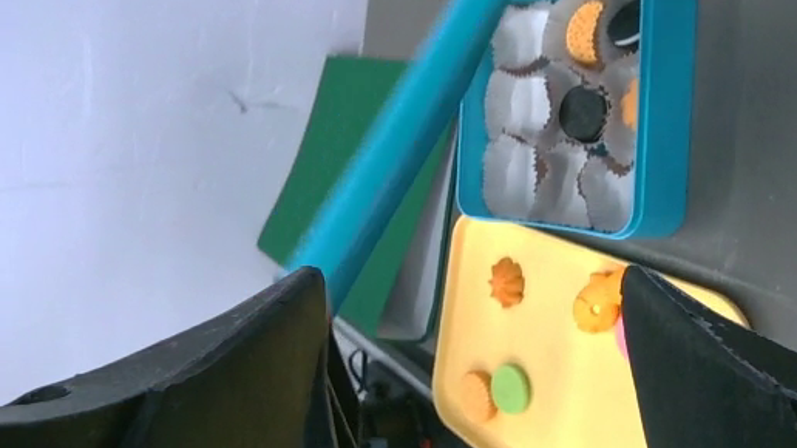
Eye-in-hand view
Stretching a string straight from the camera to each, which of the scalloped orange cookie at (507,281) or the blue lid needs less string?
the blue lid
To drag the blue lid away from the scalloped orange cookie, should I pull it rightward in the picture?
no
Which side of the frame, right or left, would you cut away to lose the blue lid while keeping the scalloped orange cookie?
left
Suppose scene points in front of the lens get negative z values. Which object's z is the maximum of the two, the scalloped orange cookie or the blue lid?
the blue lid
